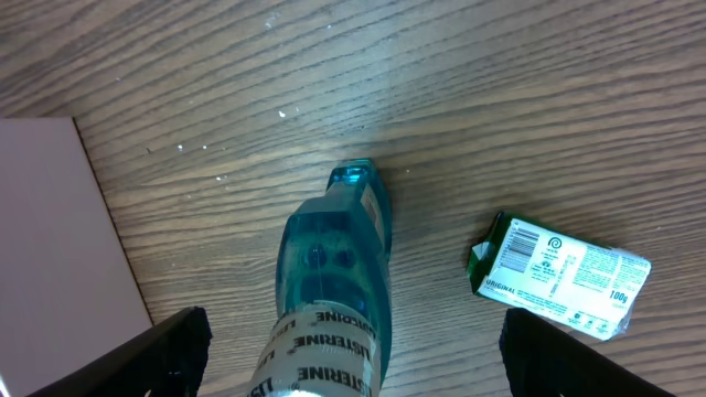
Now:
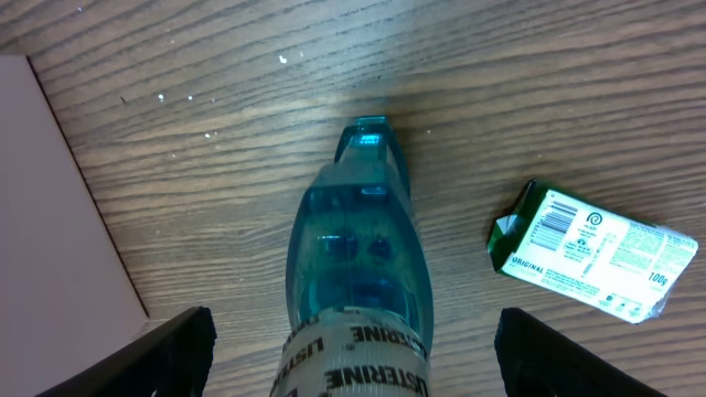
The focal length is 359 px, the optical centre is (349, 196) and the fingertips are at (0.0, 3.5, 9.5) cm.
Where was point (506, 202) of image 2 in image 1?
[481, 231]
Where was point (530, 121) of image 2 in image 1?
[495, 160]
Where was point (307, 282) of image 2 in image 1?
[289, 286]
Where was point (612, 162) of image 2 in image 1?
[571, 193]
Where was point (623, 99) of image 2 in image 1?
[573, 139]
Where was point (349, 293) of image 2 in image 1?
[320, 291]
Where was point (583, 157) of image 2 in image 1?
[544, 189]
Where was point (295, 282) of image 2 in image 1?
[281, 287]
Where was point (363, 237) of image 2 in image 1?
[329, 251]
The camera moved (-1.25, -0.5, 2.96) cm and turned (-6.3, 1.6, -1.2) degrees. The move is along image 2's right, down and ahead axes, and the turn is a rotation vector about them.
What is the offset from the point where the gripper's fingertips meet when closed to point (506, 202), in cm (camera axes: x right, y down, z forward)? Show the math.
Match in image 1: (481, 231)
Lens distortion: small
With the camera's turn undone = (481, 231) rotated by (6.3, -1.6, 1.2) degrees = (469, 194)
Disparity in x = 469 - 506 = -37 px
Pixels from centre = 469 - 349 = 120 px
Depth = (focal length * move right - pixels from centre * move ahead) / disparity = (359 * (-1.25) - 120 * 2.96) / (-37) = (-448.75 - 355.2) / (-37) = -803.95 / (-37) = 21.7 cm
Right of the camera = (x - centre x) * depth / focal length = (506 - 349) * 21.7 / 359 = 9.5 cm
Down from the camera = (y - centre y) * depth / focal length = (202 - 196) * 21.7 / 359 = 0.4 cm
From the fingertips = (right, down, depth) - fingertips = (9.5, 0.4, 21.7) - (0.0, 3.5, 9.5) = (9.5, -3.1, 12.2) cm
Is that point where the fingertips would close? no
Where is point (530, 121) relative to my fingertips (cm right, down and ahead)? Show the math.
Match in image 1: (495, 160)
Lens distortion: small
With the camera's turn undone = (495, 160) rotated by (6.3, -1.6, 1.2) degrees = (487, 123)
Disparity in x = 487 - 530 = -43 px
Pixels from centre = 487 - 349 = 138 px
Depth = (focal length * move right - pixels from centre * move ahead) / disparity = (359 * (-1.25) - 138 * 2.96) / (-43) = (-448.75 - 408.48) / (-43) = -857.23 / (-43) = 19.9 cm
Right of the camera = (x - centre x) * depth / focal length = (530 - 349) * 19.9 / 359 = 10.0 cm
Down from the camera = (y - centre y) * depth / focal length = (121 - 196) * 19.9 / 359 = -4.2 cm
From the fingertips = (right, down, depth) - fingertips = (10.0, -4.2, 19.9) - (0.0, 3.5, 9.5) = (10.0, -7.7, 10.4) cm
Is that point where the fingertips would close? no
